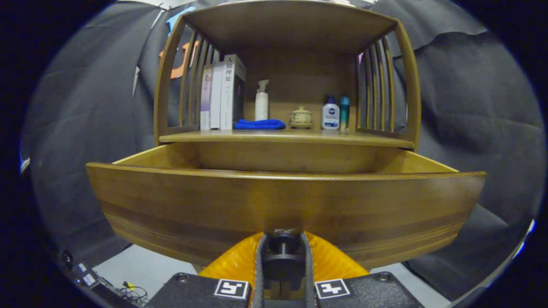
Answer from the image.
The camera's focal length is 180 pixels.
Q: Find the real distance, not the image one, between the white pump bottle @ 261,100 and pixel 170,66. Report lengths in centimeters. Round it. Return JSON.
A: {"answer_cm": 34}
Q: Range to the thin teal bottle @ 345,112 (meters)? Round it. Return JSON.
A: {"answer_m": 0.58}
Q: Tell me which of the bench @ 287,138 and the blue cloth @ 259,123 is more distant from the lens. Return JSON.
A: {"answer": "blue cloth"}
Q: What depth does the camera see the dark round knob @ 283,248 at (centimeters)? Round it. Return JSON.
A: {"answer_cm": 11}
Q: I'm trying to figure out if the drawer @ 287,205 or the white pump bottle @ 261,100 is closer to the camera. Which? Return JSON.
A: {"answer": "drawer"}
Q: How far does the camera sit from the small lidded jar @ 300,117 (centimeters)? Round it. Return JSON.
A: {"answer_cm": 55}
